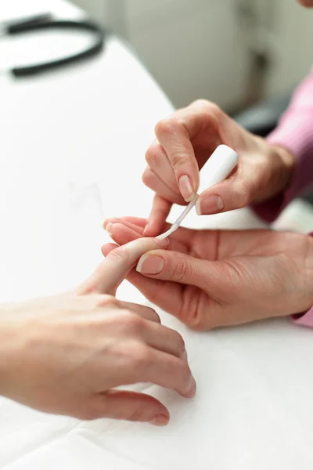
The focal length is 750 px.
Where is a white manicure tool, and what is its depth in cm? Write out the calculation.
Position in the image: (209, 178)
Opposite edges: (163, 239), (232, 149)
Size in pixels = √((232 − 163)² + (239 − 149)²) = 113 px
Actual size ≈ 6.7 cm
Distance = focal length × actual size ÷ size in pixels = 750 × 6.7 ÷ 113 = 44.5 cm
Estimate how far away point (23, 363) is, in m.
0.356
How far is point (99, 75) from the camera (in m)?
0.617
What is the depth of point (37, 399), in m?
0.358
